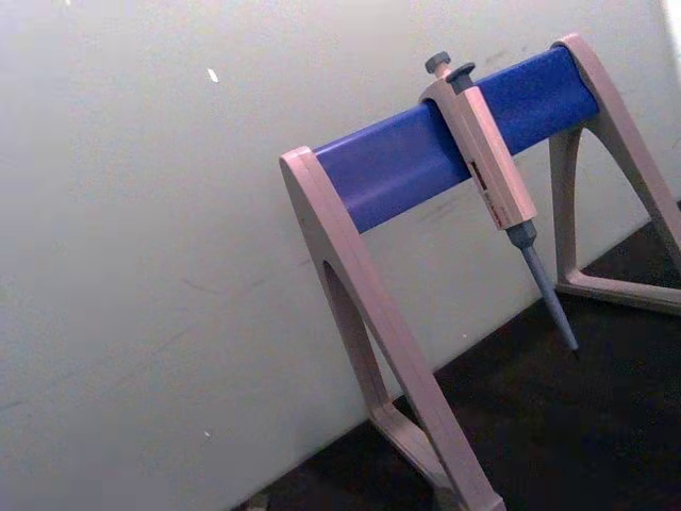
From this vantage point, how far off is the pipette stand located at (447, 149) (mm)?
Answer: 307 millimeters.
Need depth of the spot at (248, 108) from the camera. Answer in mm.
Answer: 383 millimeters.
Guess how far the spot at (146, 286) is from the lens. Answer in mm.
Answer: 381 millimeters.
